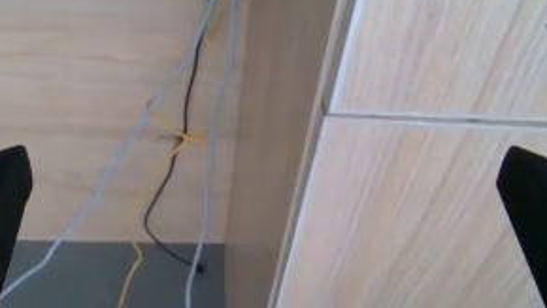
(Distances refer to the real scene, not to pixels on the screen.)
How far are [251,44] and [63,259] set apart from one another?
679 mm

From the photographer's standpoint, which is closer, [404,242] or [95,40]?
[404,242]

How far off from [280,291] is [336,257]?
0.244 feet

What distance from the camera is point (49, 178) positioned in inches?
45.36

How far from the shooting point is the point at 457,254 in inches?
18.46

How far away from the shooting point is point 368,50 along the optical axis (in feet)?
1.09

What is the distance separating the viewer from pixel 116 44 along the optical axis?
3.137 feet

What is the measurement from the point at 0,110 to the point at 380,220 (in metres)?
0.81

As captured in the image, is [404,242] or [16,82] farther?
[16,82]

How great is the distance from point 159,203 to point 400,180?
2.816ft

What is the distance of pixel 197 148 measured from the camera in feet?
3.64

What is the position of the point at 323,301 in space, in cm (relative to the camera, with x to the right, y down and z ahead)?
(4.1, 12.1, 51.3)

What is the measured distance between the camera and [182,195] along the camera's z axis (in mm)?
1195

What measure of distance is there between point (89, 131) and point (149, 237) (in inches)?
11.81

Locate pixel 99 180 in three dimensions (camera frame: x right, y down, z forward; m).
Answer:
(-0.324, 0.054, 1.160)

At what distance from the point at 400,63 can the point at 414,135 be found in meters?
0.06

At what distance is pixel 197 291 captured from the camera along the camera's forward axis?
4.046 ft

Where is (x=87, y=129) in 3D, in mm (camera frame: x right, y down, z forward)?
(-317, -38, 1071)

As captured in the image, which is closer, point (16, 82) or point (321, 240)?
point (321, 240)

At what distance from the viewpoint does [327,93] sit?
0.42m

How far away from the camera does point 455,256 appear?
1.537 feet
